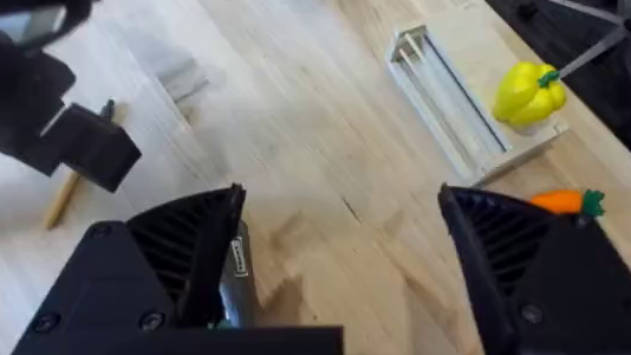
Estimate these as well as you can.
Check which of point 617,39 and point 225,110 is farther from the camera.
point 617,39
Estimate how far from the lens point 176,123 is. [inches]
19.2
Find the distance between point 404,249 and the camera. [inches]
17.7
